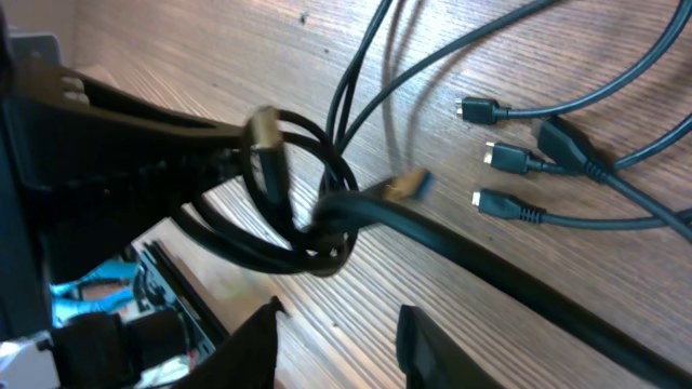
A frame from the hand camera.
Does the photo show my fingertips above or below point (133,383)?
above
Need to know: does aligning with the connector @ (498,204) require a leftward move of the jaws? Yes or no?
no
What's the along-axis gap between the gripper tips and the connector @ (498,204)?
12.0 cm
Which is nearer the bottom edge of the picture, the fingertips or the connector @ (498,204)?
the fingertips
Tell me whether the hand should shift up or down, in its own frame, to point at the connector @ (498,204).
down
